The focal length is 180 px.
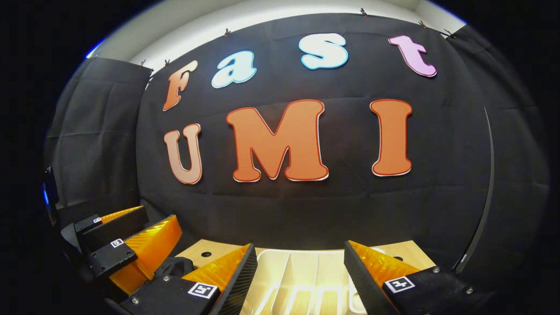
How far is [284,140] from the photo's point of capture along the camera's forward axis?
23.39 inches

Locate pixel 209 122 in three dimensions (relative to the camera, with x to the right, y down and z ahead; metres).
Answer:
(-0.304, -0.174, 0.686)

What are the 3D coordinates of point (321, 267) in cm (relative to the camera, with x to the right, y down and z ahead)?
(12.0, 37.0, 40.3)

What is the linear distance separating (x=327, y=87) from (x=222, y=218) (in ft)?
2.494

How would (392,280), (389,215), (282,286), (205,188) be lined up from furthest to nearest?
(205,188)
(389,215)
(282,286)
(392,280)

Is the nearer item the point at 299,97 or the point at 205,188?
the point at 299,97

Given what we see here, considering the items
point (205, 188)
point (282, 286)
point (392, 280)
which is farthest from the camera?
point (205, 188)

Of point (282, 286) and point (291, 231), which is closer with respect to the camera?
point (282, 286)

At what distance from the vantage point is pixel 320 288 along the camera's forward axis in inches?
15.26

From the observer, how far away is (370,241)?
0.566 m

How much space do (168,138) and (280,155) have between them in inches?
24.03

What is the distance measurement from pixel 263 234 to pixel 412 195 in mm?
650

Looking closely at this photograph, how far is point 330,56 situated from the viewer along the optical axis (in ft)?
1.777

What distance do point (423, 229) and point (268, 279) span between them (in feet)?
2.237

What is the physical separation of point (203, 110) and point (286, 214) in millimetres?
617

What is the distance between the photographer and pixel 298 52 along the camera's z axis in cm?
57.4

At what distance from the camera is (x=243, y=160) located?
0.649m

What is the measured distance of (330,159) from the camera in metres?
0.565

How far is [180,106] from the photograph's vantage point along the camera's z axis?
736 millimetres

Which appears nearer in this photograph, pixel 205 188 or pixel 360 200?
pixel 360 200

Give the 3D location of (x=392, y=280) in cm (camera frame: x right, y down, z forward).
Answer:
(6.2, 7.6, 5.5)

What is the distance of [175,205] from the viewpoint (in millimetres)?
783

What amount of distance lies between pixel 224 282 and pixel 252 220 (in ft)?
2.115
